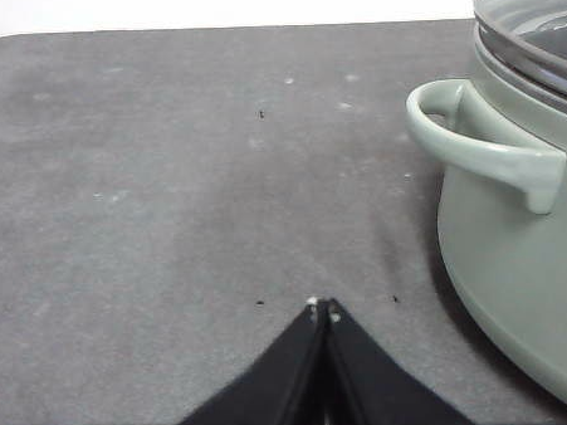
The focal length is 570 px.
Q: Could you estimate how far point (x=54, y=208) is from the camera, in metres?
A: approx. 0.385 m
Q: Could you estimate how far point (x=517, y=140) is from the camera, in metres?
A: approx. 0.196 m
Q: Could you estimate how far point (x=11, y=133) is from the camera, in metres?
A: approx. 0.481 m
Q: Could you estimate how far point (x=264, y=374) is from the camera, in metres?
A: approx. 0.095 m
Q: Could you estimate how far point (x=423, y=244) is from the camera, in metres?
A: approx. 0.339 m
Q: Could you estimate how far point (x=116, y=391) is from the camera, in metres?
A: approx. 0.260 m
